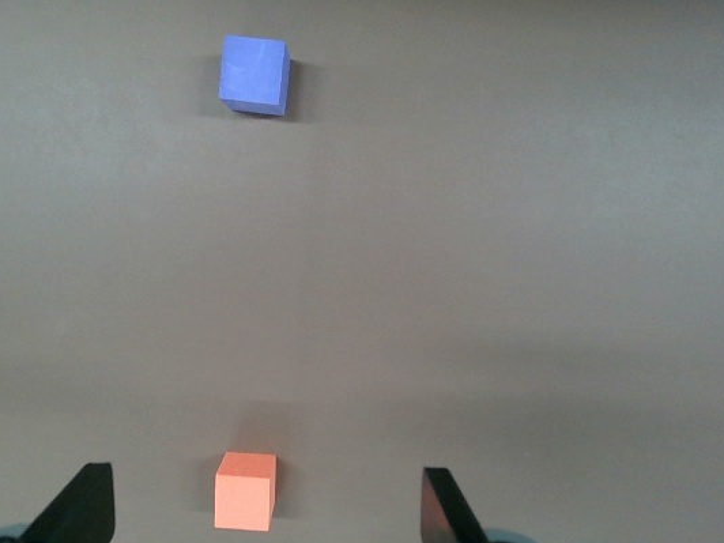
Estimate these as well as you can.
> Does the orange block near (247,474) have a width smaller than 3.2 cm? Reply YES or NO.
NO
> With the orange block near (247,474) as the reference, is the blue block near (256,64) down or up on screen?
up
> which way must the orange block near (247,474) travel sideways to end up centred in the photo?
right
